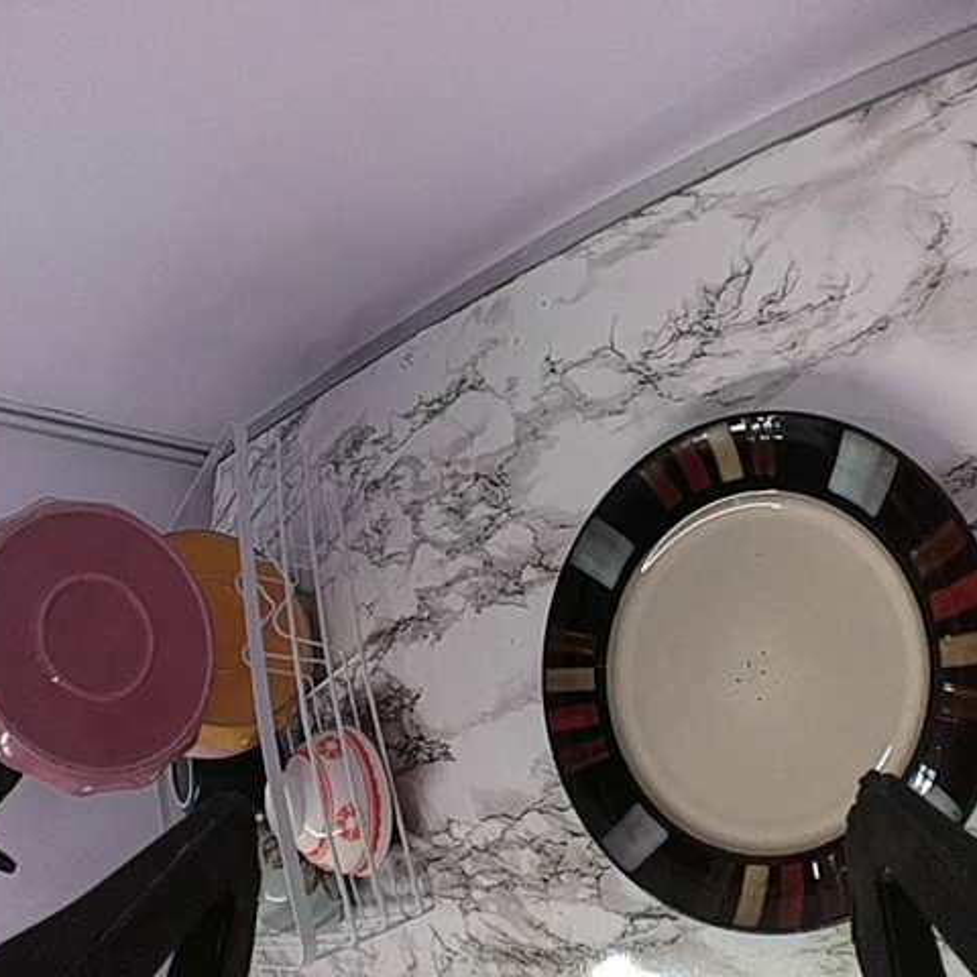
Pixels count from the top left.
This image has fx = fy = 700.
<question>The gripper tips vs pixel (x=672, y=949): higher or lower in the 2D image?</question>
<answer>higher</answer>
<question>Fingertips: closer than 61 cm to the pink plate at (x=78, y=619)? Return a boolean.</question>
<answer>true</answer>
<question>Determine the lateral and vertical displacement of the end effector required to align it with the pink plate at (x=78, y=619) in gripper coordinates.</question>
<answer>left 27.6 cm, down 13.8 cm</answer>
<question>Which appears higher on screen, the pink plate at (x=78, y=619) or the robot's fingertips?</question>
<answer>the pink plate at (x=78, y=619)</answer>
